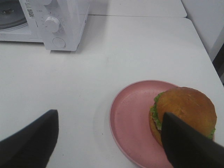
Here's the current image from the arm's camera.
Question: Estimate how far from the lens the pink plate at (131, 119) is. Give it in metres. Return JSON.
Answer: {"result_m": 0.379}

Question: How far back from the lens is the burger at (185, 109), in metres? Return JSON.
Answer: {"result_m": 0.292}

Question: Is it the spot at pixel (135, 67) or the spot at pixel (17, 117) that's farther from the camera? Return JSON.
Answer: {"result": "spot at pixel (135, 67)"}

Question: Range to the spot at pixel (170, 156), in metres? Return JSON.
Answer: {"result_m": 0.108}

Question: Report the depth value at the spot at pixel (104, 150). Give it in metres. Return JSON.
Answer: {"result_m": 0.343}

